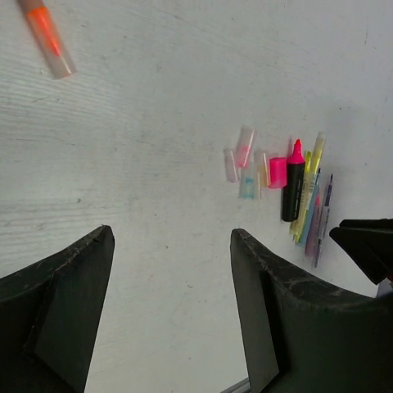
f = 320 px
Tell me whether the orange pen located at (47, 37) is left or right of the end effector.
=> left
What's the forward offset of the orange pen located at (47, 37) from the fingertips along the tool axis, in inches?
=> I'd say 4.5 in.
